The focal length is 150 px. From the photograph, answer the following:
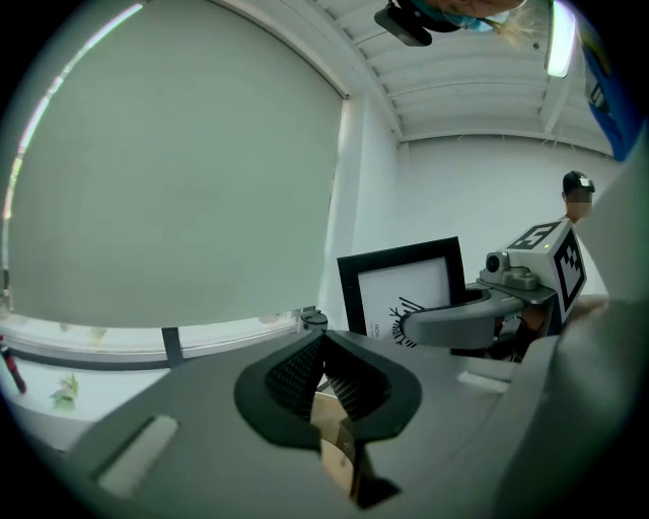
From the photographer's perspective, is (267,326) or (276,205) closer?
(276,205)

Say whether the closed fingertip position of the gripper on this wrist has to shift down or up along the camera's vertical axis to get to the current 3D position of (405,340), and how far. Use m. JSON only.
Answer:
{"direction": "down", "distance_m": 0.020}

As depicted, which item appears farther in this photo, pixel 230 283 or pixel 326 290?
pixel 326 290

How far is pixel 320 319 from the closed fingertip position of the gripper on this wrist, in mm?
894

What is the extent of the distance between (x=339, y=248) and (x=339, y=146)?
891 millimetres

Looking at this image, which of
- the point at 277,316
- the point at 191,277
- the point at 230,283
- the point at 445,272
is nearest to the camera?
the point at 445,272

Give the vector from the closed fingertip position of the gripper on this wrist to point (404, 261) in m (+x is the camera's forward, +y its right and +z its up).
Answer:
(0.006, 0.056, 0.049)

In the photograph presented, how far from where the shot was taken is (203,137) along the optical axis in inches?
18.13

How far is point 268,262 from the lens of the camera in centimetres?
81.4

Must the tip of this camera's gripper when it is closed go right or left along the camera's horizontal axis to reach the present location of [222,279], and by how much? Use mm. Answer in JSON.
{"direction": "left", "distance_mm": 483}

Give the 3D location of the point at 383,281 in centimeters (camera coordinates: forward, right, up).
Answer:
(12.0, 4.9, -2.1)

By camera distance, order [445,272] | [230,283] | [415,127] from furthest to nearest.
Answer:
[415,127] > [230,283] > [445,272]

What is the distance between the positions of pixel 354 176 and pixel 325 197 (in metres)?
0.28

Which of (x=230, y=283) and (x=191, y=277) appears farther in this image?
(x=230, y=283)

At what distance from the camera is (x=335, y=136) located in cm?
110.7

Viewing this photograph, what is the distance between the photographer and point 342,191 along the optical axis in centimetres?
112.0

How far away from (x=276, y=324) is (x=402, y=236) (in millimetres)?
1715

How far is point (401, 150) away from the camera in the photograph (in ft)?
5.82

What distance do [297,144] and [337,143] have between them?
1.540 ft

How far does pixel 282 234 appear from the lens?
2.840 feet

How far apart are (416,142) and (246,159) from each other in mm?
2257

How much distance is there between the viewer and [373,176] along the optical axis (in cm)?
122.6

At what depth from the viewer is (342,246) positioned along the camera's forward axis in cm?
110.2

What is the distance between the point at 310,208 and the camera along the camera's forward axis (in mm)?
1010

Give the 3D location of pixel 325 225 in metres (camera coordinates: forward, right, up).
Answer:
(1.135, 0.003, 0.229)

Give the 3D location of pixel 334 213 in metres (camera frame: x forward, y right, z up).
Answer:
(1.146, 0.073, 0.326)

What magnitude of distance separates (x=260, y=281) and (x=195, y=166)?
0.63 metres
